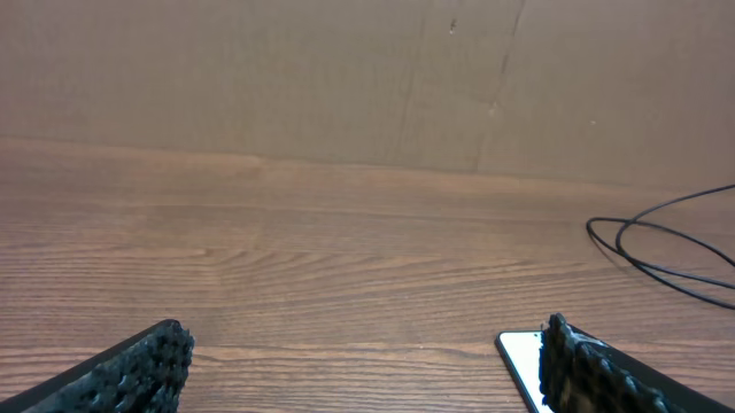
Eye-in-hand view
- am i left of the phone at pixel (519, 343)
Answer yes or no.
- Yes.
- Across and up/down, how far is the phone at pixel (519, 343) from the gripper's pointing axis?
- Right by 13.1 centimetres / down by 17.6 centimetres.
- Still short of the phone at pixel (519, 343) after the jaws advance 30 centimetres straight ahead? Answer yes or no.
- No.
